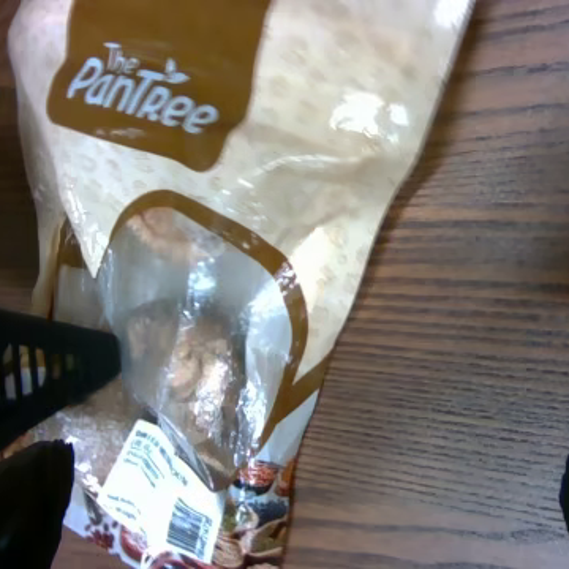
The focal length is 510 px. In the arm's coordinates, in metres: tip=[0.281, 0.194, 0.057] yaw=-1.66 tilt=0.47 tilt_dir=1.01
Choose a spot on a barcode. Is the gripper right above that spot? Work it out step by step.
Barcode: pixel (188, 522)
Spot straight below the gripper: (412, 355)
Error right in the image ≈ -0.070 m
Error up in the image ≈ -0.067 m
Image right, in the arm's axes = (cos(yaw), sin(yaw)) = (cos(-1.66), sin(-1.66)) = (-0.089, -0.996)
Image up, in the arm's axes = (-sin(yaw), cos(yaw)) = (0.996, -0.089)
Move = error right · image right + error up · image up = -0.070 · (-0.089, -0.996) + (-0.067) · (0.996, -0.089) = (-0.061, 0.076) m
Target = tip + move = (0.281, 0.194) + (-0.061, 0.076) = (0.220, 0.270) m
Length of the move = √((-0.061)² + 0.076²) = 0.097 m
Lined up (within 0.02 m)? 0.097 ≥ 0.02, so no
